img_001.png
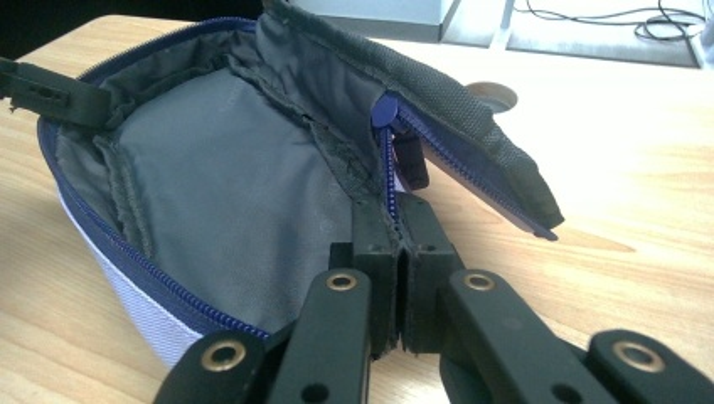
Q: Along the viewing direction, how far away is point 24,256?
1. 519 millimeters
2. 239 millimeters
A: 2
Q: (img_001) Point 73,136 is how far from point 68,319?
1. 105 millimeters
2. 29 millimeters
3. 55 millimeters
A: 1
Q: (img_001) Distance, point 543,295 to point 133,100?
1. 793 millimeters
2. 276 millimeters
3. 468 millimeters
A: 2
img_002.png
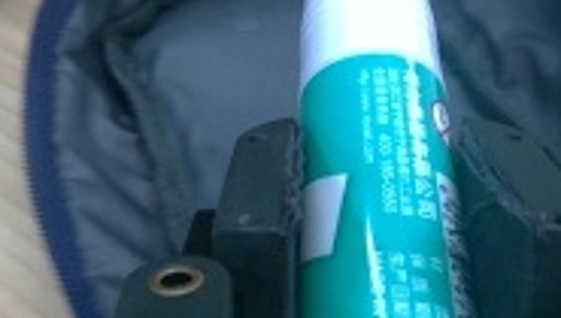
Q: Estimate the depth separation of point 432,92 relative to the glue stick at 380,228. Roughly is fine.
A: 21 millimeters
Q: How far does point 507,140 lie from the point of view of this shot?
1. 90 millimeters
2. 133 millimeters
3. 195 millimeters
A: 1
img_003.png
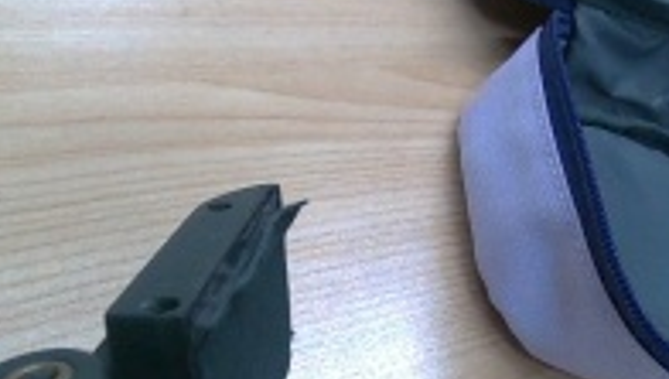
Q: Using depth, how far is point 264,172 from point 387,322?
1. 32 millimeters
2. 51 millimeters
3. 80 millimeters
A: 2
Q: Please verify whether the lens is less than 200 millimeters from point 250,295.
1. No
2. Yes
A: 2
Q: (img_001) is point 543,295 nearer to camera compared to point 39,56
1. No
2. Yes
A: 2
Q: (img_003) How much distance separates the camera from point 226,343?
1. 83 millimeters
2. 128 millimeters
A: 1
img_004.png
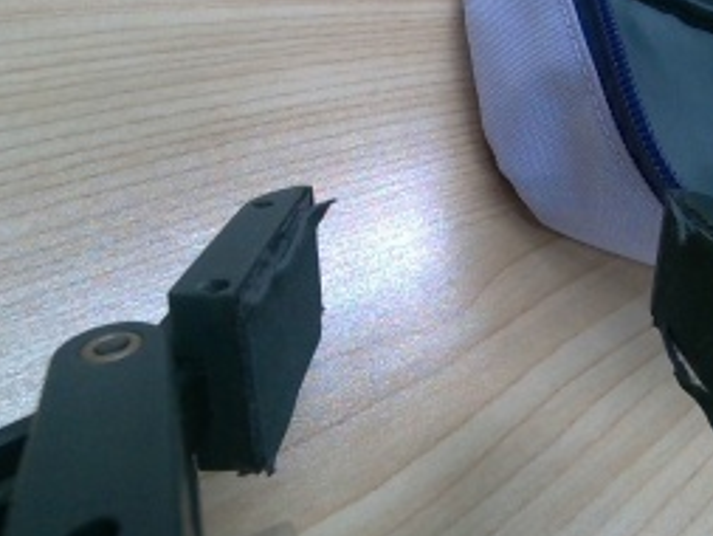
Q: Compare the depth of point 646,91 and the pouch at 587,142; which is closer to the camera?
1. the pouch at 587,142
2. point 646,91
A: 1
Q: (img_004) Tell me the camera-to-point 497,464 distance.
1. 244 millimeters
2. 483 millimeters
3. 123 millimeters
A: 3
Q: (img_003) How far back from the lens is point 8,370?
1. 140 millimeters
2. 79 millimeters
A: 2
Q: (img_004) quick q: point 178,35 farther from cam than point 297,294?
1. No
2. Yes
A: 2
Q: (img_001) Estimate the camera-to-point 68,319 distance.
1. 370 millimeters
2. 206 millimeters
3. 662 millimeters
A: 2
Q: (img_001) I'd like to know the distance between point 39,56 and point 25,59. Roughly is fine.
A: 15 millimeters
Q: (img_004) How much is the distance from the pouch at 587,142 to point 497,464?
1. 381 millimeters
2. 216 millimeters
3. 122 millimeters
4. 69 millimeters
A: 4
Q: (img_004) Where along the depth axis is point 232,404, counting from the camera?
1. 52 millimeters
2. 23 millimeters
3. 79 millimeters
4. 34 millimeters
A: 3
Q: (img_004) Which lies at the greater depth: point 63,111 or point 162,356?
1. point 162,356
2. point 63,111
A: 2
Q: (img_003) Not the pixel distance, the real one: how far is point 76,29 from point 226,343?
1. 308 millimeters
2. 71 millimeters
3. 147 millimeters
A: 3
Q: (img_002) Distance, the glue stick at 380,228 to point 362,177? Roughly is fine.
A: 8 millimeters
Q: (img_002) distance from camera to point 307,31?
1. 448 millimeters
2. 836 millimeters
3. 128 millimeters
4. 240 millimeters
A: 3
